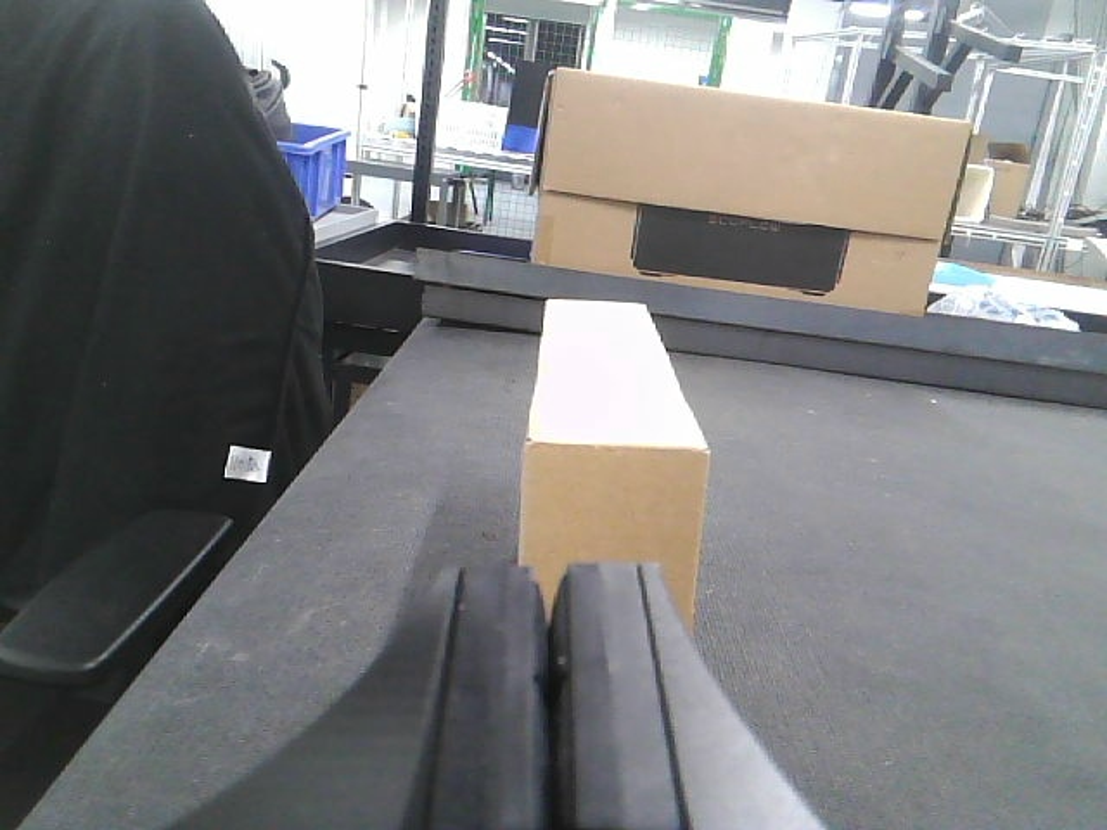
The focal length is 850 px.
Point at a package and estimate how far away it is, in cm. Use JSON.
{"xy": [614, 469], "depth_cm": 23.1}
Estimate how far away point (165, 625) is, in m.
0.570
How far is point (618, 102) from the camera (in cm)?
90.2
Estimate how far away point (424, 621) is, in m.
0.094
